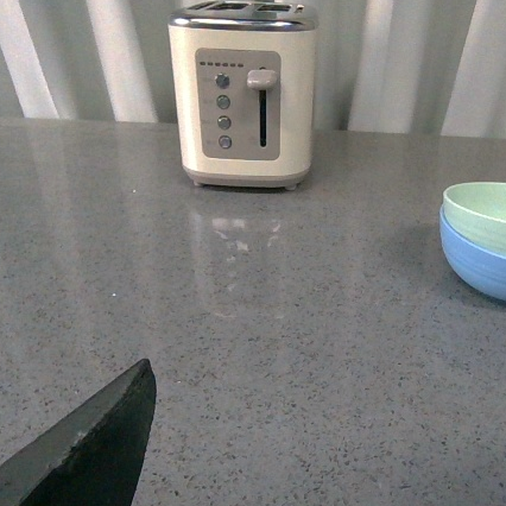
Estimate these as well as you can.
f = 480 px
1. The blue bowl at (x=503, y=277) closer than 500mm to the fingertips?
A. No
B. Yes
B
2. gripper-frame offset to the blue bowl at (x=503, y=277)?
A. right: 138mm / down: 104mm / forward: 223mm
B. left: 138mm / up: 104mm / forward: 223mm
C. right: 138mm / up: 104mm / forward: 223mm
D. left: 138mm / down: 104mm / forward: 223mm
A
